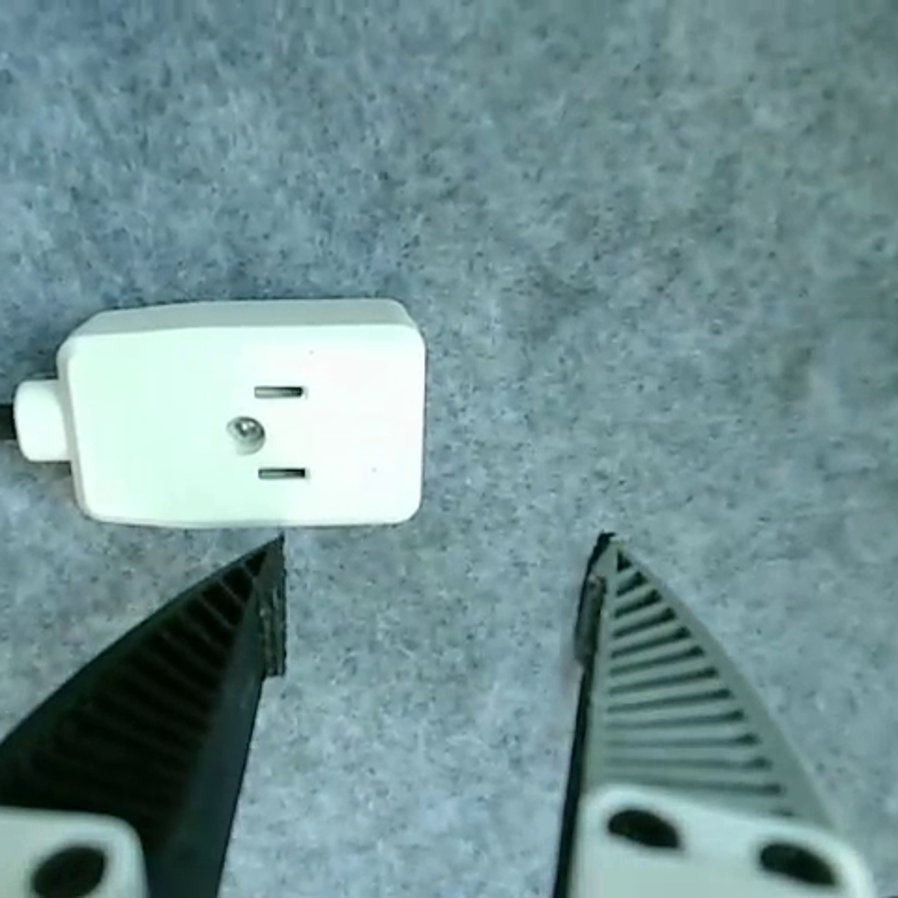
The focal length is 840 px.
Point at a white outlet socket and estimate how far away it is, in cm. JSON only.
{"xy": [238, 414], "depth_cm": 11.6}
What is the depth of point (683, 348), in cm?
13.6
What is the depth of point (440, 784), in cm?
16.4
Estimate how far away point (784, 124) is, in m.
0.12
